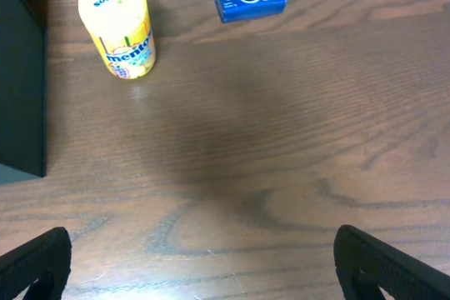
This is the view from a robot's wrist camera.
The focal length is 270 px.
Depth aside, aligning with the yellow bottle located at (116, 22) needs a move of 6.8 cm to the left and 7.4 cm up.
